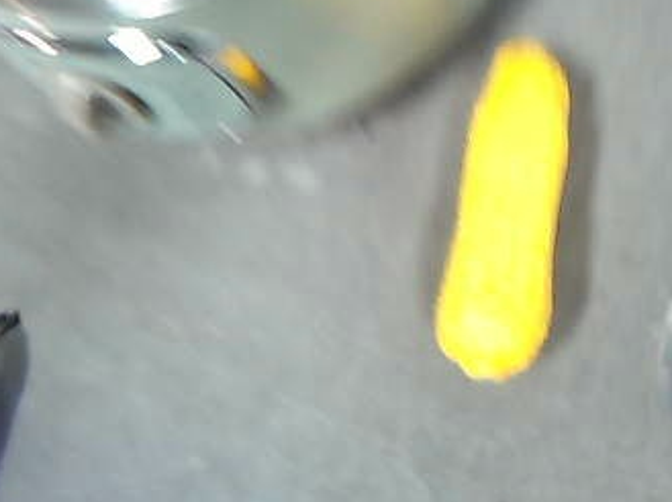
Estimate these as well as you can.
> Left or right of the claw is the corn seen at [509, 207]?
right
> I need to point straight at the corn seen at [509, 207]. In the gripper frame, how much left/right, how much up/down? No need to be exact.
right by 0.06m; down by 0.07m
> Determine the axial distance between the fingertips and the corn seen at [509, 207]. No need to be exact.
0.22m
